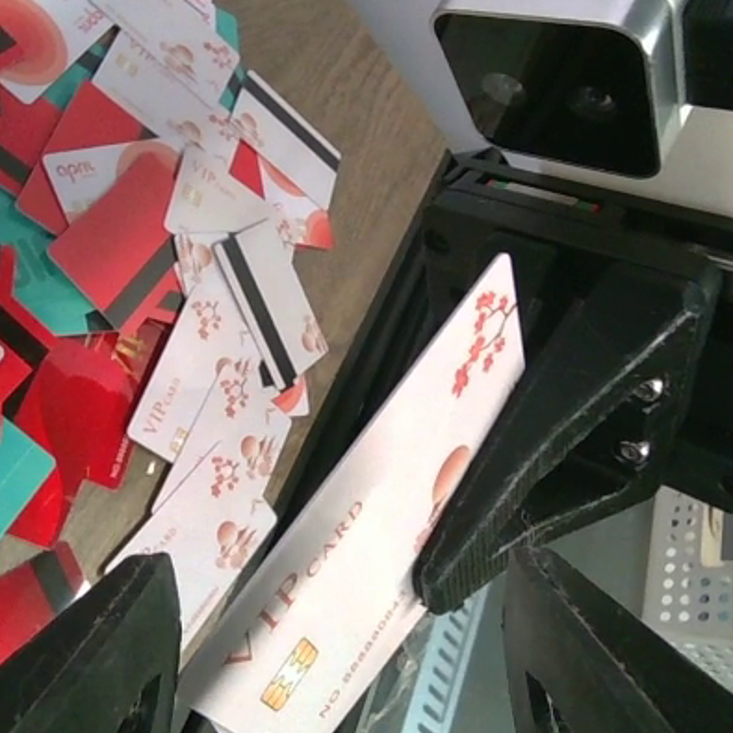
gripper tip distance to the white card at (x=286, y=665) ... 1.0 inches
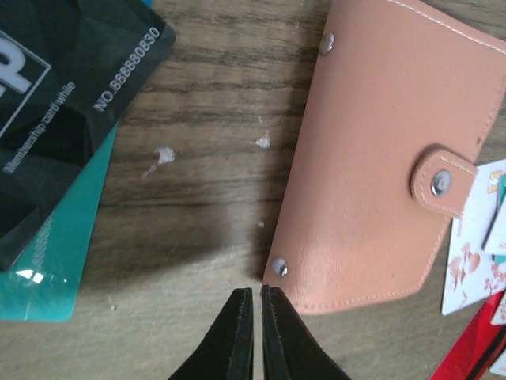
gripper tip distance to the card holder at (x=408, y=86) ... 3.3 inches
